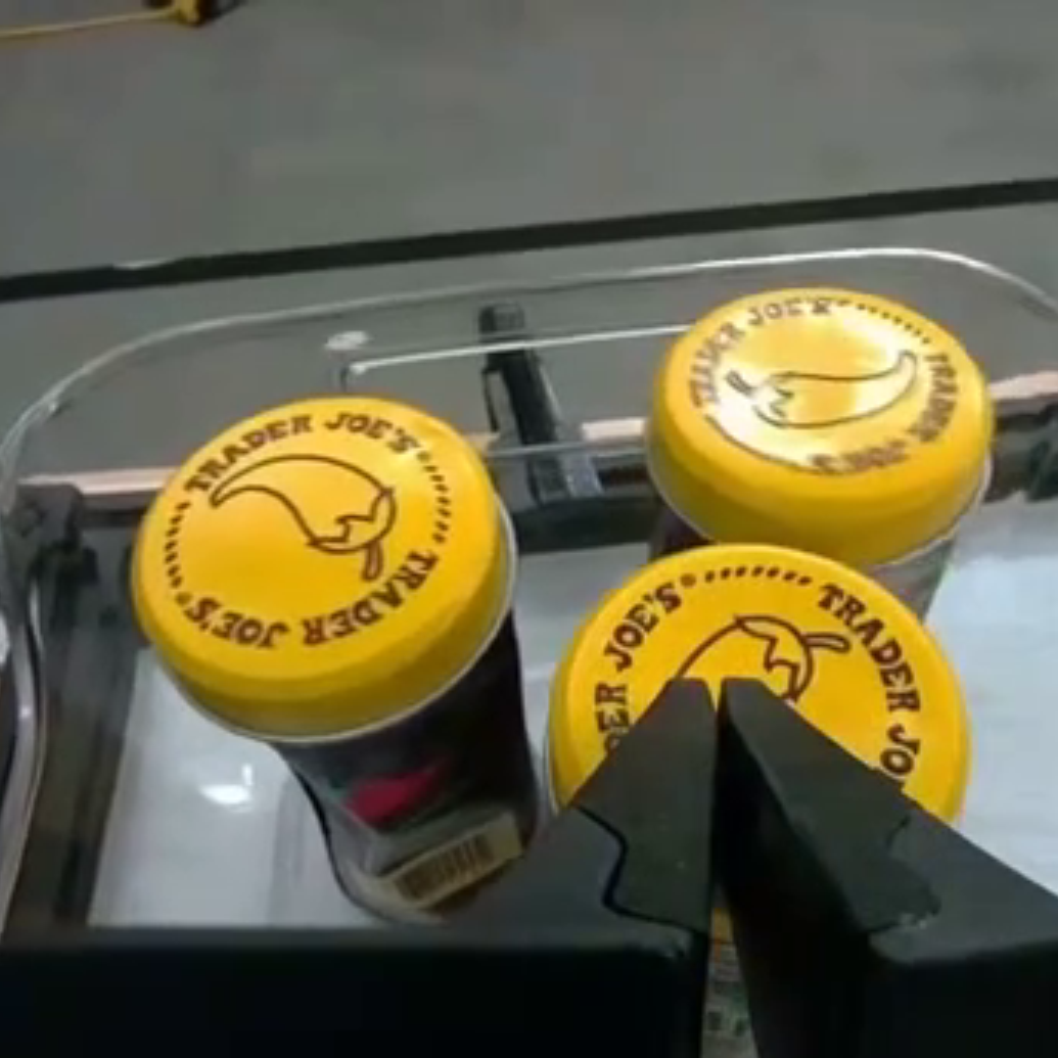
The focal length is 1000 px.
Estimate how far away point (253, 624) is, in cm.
11.1
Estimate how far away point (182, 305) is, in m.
1.614
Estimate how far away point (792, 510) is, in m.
0.126
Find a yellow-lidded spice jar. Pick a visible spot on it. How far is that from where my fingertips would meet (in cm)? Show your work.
Where the fingertips would meet: pixel (721, 735), depth ≈ 11.0 cm
Yellow-lidded spice jar: pixel (326, 535), depth ≈ 11.6 cm
Ahead = object depth - fingertip depth = 11.6 - 11.0 = 0.6 cm
Right of the fingertips ≈ -4.5 cm
Down from the fingertips ≈ -2.2 cm
Total distance = √(ahead² + right² + down²) = √(0.6² + (-4.5)² + (-2.2)²) = 5.0 cm
